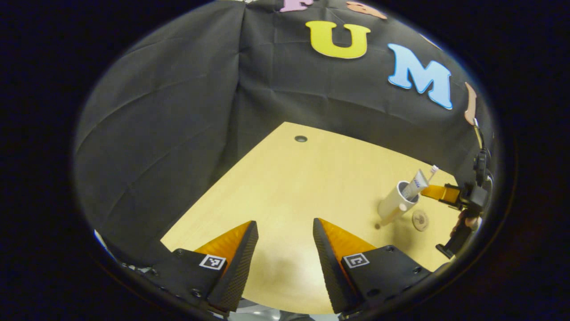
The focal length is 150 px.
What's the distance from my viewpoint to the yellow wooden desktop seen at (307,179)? 17.2 inches
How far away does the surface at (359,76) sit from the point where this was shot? 19.9 inches
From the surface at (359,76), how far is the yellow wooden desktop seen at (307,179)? 24.7 inches
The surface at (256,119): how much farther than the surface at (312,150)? 15.5 inches
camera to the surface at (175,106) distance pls 17.9 inches
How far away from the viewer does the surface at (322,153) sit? 22.0 inches
